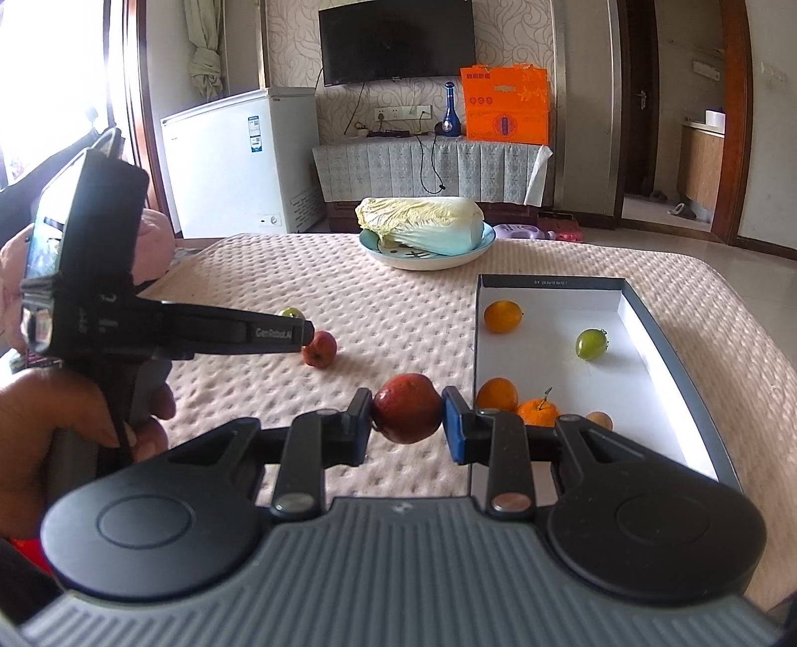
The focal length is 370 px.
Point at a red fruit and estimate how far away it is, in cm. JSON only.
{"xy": [407, 416], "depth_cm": 12.3}
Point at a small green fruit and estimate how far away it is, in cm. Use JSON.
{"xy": [592, 345], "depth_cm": 30.1}
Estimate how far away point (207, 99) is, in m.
2.020
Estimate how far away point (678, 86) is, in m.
2.199
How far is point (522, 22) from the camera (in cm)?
155.8
